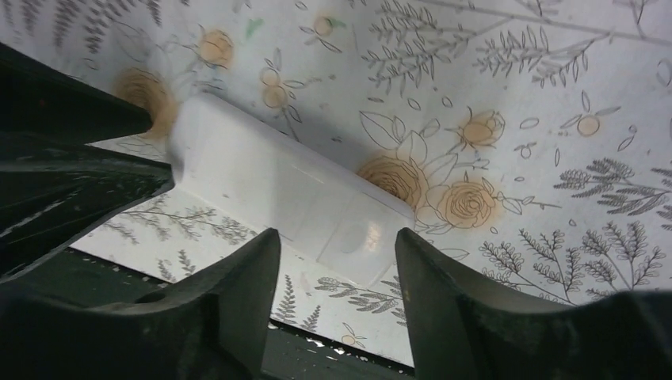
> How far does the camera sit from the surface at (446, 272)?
9.3cm.
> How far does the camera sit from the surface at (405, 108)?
16.9cm.
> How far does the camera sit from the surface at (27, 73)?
14.4cm.
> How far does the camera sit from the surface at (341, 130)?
17.8cm.
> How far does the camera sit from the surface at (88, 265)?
24.0cm.
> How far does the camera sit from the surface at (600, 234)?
17.2cm.
